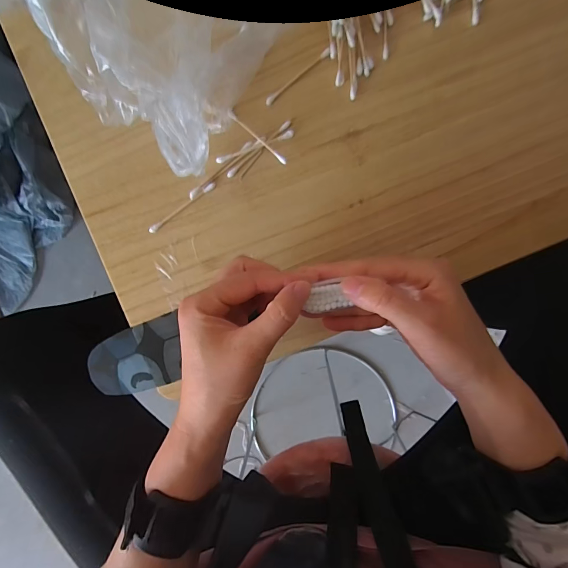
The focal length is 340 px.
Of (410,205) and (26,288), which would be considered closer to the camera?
(410,205)

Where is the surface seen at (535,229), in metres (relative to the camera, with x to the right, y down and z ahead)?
(0.217, -0.047, 0.290)

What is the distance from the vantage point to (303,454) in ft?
1.315

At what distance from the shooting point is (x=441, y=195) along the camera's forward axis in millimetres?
294

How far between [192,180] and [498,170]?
272 millimetres

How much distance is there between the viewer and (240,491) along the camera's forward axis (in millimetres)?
229

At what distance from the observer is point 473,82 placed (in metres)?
0.288

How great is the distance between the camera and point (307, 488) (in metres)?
0.394

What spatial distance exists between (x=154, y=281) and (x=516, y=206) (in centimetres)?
32.8

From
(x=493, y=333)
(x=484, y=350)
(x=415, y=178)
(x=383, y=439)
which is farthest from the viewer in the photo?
(x=383, y=439)

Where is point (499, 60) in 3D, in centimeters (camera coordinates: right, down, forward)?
(18.2, -18.9, 28.4)

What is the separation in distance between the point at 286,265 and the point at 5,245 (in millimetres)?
901

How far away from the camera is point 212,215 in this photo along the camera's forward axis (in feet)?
1.000

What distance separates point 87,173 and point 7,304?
770 mm

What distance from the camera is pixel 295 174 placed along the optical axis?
29.9 centimetres

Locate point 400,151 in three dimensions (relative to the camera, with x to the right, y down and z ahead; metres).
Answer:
(0.102, -0.116, 0.293)

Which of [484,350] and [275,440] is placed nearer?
[484,350]

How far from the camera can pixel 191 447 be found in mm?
210

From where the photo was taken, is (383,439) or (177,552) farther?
(383,439)

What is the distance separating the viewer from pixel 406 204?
294 millimetres

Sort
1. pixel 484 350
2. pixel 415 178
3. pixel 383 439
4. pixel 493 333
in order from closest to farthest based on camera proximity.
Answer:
pixel 484 350 < pixel 415 178 < pixel 493 333 < pixel 383 439

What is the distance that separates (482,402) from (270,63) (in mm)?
311

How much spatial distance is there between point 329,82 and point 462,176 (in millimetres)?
142
